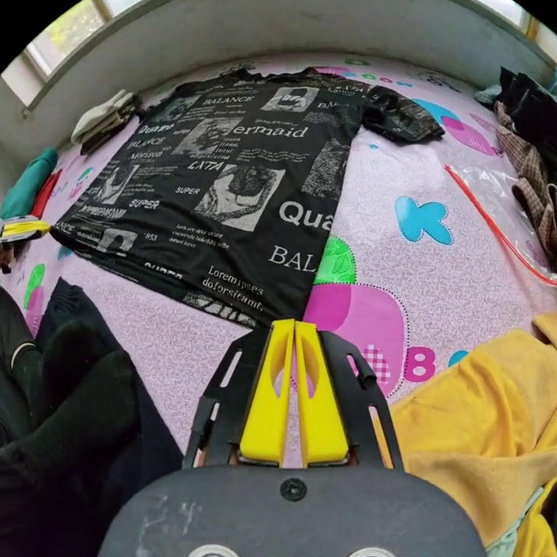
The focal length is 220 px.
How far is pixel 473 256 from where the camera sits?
9.54 inches

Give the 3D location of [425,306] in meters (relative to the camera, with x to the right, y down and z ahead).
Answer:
(0.179, 0.027, 0.226)

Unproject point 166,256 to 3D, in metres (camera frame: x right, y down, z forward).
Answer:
(-0.166, -0.037, 0.305)

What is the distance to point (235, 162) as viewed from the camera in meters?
0.358

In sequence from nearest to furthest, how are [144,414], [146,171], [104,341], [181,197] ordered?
[144,414], [104,341], [181,197], [146,171]

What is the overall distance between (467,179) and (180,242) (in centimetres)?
51.1

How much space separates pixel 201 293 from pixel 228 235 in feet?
0.289

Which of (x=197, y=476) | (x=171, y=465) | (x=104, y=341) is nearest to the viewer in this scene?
(x=197, y=476)

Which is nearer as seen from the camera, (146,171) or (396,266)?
(396,266)

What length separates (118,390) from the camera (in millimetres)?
214

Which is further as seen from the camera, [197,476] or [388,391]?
[388,391]

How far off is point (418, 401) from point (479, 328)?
0.142 meters

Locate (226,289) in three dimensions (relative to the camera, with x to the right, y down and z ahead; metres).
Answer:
(-0.065, 0.012, 0.270)

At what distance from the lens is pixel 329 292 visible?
0.822ft

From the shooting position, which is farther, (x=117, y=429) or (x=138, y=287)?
(x=138, y=287)

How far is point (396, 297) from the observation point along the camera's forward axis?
237 mm

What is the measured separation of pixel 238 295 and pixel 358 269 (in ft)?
0.491

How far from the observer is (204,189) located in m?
0.343

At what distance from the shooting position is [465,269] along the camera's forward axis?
9.35 inches

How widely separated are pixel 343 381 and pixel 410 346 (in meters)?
0.190

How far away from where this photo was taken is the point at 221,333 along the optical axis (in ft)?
0.823

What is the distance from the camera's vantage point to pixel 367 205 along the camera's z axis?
0.950ft

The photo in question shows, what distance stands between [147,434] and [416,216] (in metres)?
0.475
